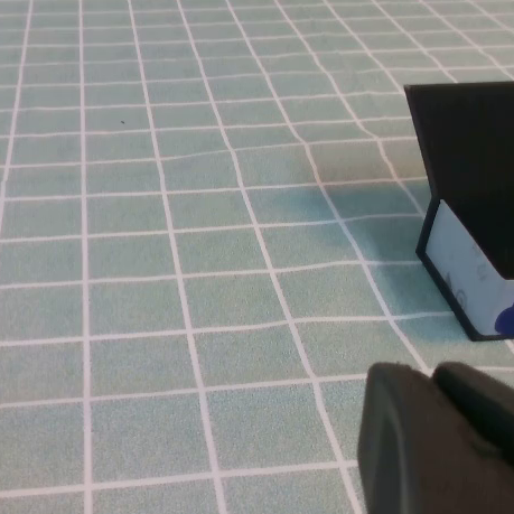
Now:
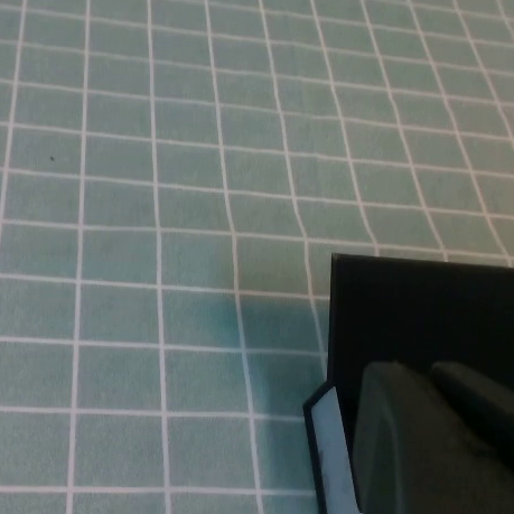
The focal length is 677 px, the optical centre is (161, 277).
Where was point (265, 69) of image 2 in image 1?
[304, 51]
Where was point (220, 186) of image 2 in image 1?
[282, 121]
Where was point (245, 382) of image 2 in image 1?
[348, 241]
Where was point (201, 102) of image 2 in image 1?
[250, 74]
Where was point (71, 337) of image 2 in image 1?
[165, 228]
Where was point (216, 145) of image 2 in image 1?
[271, 98]
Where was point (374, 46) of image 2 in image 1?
[400, 28]
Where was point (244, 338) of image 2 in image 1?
[338, 212]
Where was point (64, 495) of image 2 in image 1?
[184, 336]
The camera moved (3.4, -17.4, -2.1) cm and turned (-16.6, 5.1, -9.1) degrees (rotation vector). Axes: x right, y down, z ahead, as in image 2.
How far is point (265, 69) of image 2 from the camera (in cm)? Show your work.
In image 1: (304, 51)
Lens distortion: small
With the camera's turn undone = (304, 51) rotated by (16.6, -5.1, 9.1) degrees = (314, -164)
Disparity in y = -164 - 69 = -233 px
Pixels from centre = -164 - 277 = -441 px
Depth = (focal length * move down - pixels from centre * move ahead) / disparity = (677 * (-17.4) - (-441) * (-2.1)) / (-233) = (-11779.8 - 926.1) / (-233) = -12705.9 / (-233) = 54.5 cm
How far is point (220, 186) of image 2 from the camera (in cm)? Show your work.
In image 1: (282, 121)
Lens distortion: small
With the camera's turn undone = (282, 121) rotated by (16.6, -5.1, 9.1) degrees = (273, -83)
Disparity in y = -83 - 186 = -269 px
Pixels from centre = -83 - 277 = -360 px
Depth = (focal length * move down - pixels from centre * move ahead) / disparity = (677 * (-17.4) - (-360) * (-2.1)) / (-269) = (-11779.8 - 756) / (-269) = -12535.8 / (-269) = 46.6 cm
